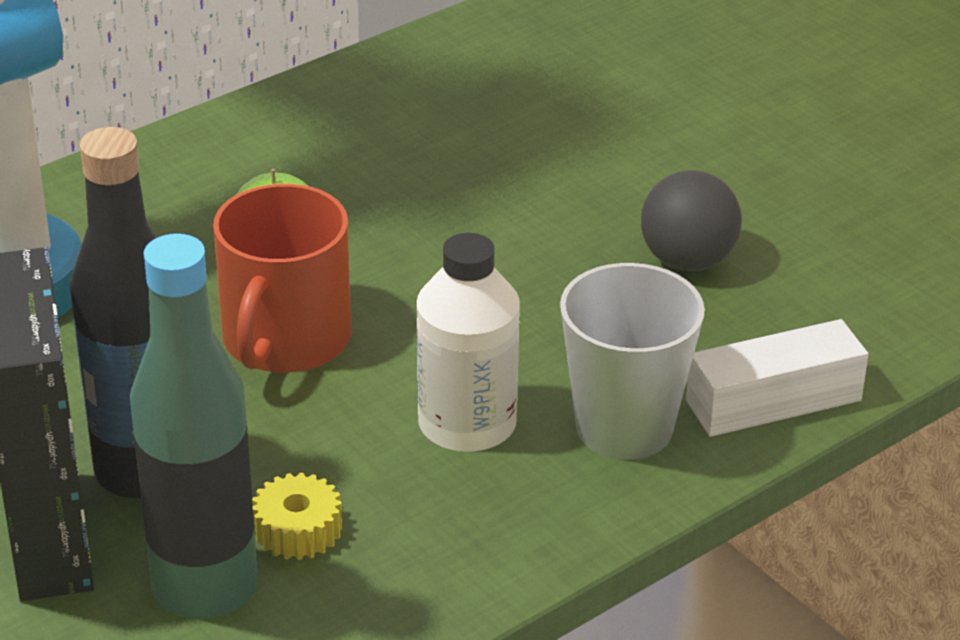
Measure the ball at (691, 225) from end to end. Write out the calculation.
Real size ≈ 6.5 cm
Opposite edges: (691, 170), (691, 270)
Apparent size = 270 − 170 = 100 px
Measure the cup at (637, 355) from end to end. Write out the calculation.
Real size ≈ 11.6 cm
Opposite edges: (626, 263), (650, 455)
Apparent size = √((650 − 626)² + (455 − 263)²) = 193 px
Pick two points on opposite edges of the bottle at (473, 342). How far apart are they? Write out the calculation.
Real size ≈ 5.9 cm
Opposite edges: (417, 342), (518, 342)
Apparent size = 518 − 417 = 101 px
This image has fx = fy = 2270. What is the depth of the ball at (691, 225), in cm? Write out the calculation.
Distance from the camera = focal length × real size / apparent size = 2270 × 6.5 / 100 = 147.6 cm
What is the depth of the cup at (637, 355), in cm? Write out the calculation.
Distance from the camera = focal length × real size / apparent size = 2270 × 11.6 / 193 = 136.4 cm
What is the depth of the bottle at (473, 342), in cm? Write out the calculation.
Distance from the camera = focal length × real size / apparent size = 2270 × 5.9 / 101 = 132.6 cm
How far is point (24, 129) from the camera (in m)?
1.396
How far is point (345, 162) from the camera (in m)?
1.608
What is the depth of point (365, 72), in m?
1.702
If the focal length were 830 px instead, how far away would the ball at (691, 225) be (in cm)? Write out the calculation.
Distance from the camera = focal length × real size / apparent size = 830 × 6.5 / 100 = 54.0 cm
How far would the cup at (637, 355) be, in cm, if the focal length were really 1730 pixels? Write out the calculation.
Distance from the camera = focal length × real size / apparent size = 1730 × 11.6 / 193 = 104.0 cm
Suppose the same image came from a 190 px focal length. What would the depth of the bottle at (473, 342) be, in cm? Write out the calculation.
Distance from the camera = focal length × real size / apparent size = 190 × 5.9 / 101 = 11.1 cm
